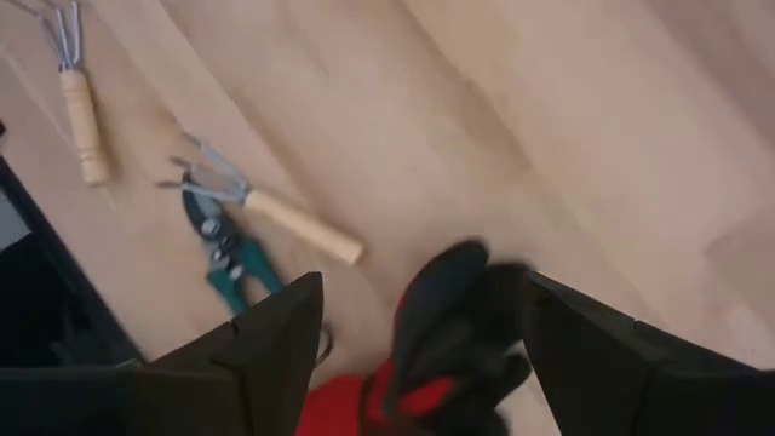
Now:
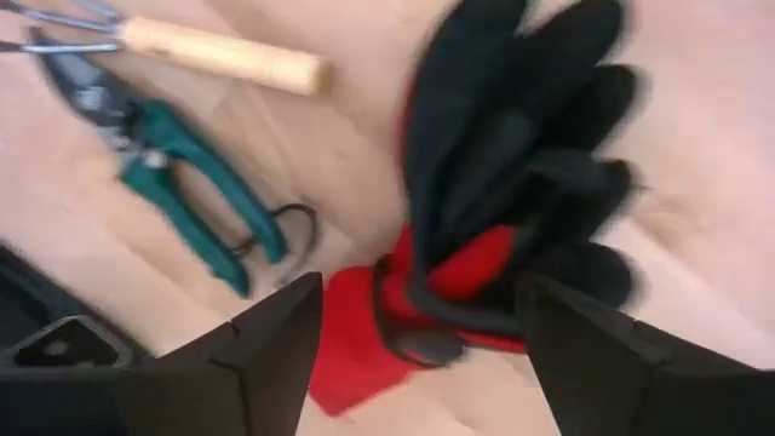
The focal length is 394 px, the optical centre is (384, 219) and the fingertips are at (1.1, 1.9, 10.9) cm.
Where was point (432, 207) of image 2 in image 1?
[409, 357]
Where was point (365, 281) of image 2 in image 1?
[356, 388]
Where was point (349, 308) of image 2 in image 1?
[342, 408]
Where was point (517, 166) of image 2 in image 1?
[461, 349]
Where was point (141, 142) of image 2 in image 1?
[230, 257]
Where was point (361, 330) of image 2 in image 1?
[348, 423]
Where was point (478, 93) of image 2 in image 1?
[447, 305]
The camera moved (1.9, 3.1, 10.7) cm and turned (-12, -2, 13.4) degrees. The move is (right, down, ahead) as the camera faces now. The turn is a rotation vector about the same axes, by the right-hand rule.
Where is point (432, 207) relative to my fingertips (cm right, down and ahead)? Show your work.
In image 1: (409, 357)
Lens distortion: small
Without the rotation = (409, 357) rotated by (12, 2, -13.4) degrees = (442, 260)
Disparity in y = 260 - 207 = 53 px
Pixels from centre = 260 - 219 = 41 px
Depth = (focal length * move down - pixels from centre * move ahead) / disparity = (394 * 3.1 - 41 * 10.7) / 53 = (1221.4 - 438.7) / 53 = 782.7 / 53 = 14.8 cm
Right of the camera = (x - centre x) * depth / focal length = (432 - 384) * 14.8 / 394 = 1.8 cm
Down from the camera = (y - centre y) * depth / focal length = (207 - 219) * 14.8 / 394 = -0.5 cm
From the fingertips = (right, down, depth) - fingertips = (1.8, -0.5, 14.8) - (1.1, 1.9, 10.9) = (0.7, -2.4, 3.9) cm
Between the fingers? no
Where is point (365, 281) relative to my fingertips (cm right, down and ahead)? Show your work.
In image 1: (356, 388)
Lens distortion: small
Without the rotation = (356, 388) rotated by (12, 2, -13.4) degrees = (399, 298)
Disparity in x = 399 - 365 = 34 px
Pixels from centre = 399 - 384 = 15 px
Depth = (focal length * move right - pixels from centre * move ahead) / disparity = (394 * 1.9 - 15 * 10.7) / 34 = (748.6 - 160.5) / 34 = 588.1 / 34 = 17.3 cm
Right of the camera = (x - centre x) * depth / focal length = (365 - 384) * 17.3 / 394 = -0.8 cm
Down from the camera = (y - centre y) * depth / focal length = (281 - 219) * 17.3 / 394 = 2.7 cm
From the fingertips = (right, down, depth) - fingertips = (-0.8, 2.7, 17.3) - (1.1, 1.9, 10.9) = (-1.9, 0.8, 6.4) cm
Between the fingers? no
